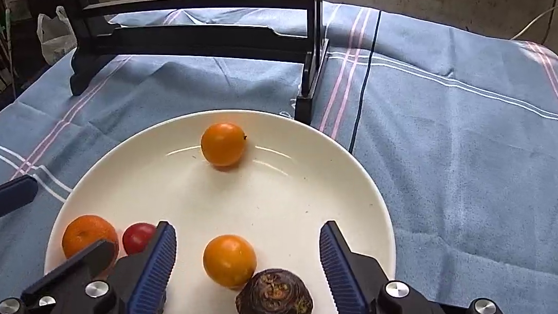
<question>Tell me how wide the yellow tomato at pixel (230, 260) is. No need to be exact. Tell me briefly.</question>
<answer>Looks like 35 millimeters.</answer>
<question>what depth is the yellow tomato at pixel (230, 260) at
No need to be exact. Tell me briefly.</question>
<answer>188 millimeters from the camera.</answer>
